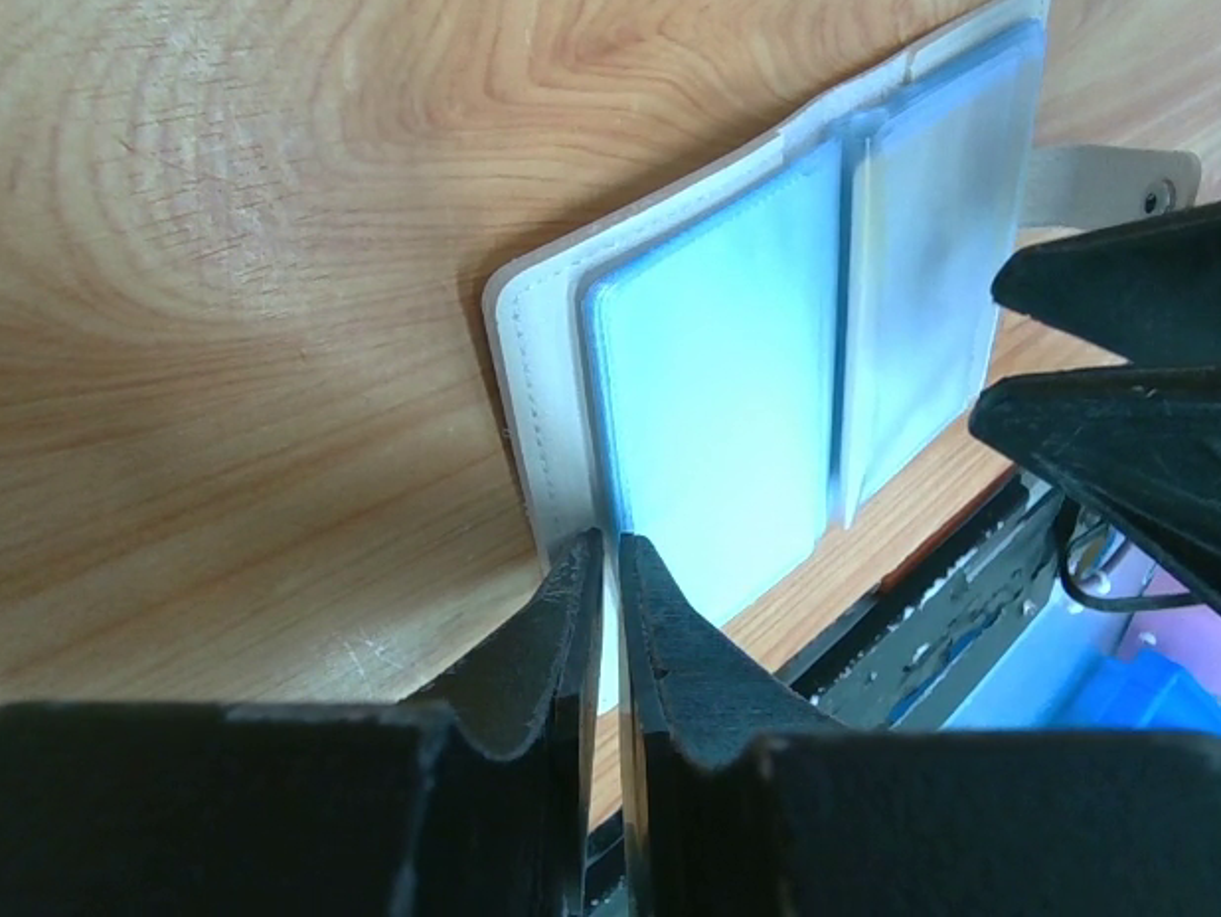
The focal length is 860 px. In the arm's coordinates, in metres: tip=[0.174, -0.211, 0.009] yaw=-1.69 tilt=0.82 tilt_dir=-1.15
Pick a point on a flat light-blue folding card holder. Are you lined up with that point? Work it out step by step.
Flat light-blue folding card holder: at (712, 423)
Where the gripper would land if it went straight down: (583, 534)
Error right in the image ~ 0.024 m
Error up in the image ~ 0.017 m
Image right, in the arm's axes = (cos(yaw), sin(yaw)) = (cos(-1.69), sin(-1.69)) = (-0.119, -0.993)
Image up, in the arm's axes = (-sin(yaw), cos(yaw)) = (0.993, -0.119)
Move = error right * image right + error up * image up = 0.024 * (-0.119, -0.993) + 0.017 * (0.993, -0.119) = (0.014, -0.026) m
Target = tip + move = (0.174, -0.211) + (0.014, -0.026) = (0.188, -0.237) m
Distance to move = sqrt(0.014**2 + (-0.026)**2) = 0.030 m
Lined up (within 0.02 m)? 0.030 >= 0.02, so no
